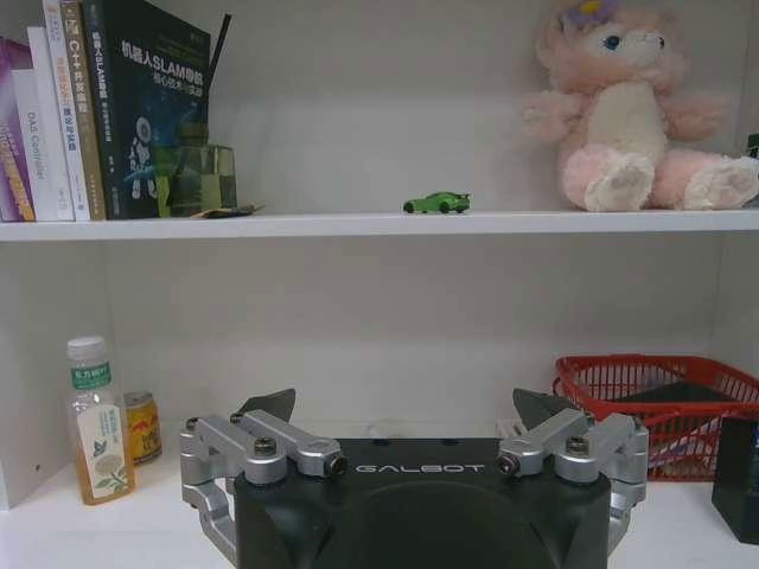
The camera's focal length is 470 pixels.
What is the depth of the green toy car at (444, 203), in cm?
56.3
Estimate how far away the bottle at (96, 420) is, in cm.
58.7
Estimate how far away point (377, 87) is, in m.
0.670
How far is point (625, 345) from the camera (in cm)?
72.8
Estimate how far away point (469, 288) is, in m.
0.722
